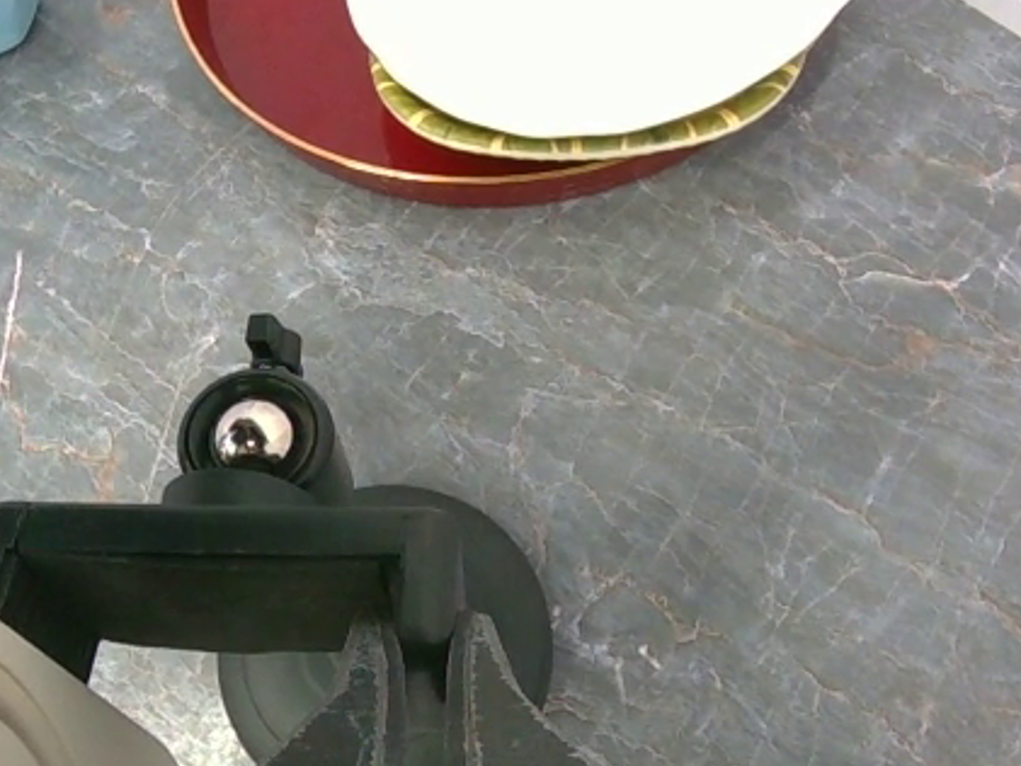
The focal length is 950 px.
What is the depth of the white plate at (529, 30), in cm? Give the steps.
Actual size ≈ 16.5 cm
Opposite edges: (360, 32), (820, 32)
Apparent size = 820 - 360 = 460 px
Depth = focal length · actual size / apparent size = 950 · 16.5 / 460 = 34.1 cm
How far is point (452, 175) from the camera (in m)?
0.375
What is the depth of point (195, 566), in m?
0.139
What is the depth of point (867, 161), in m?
0.370
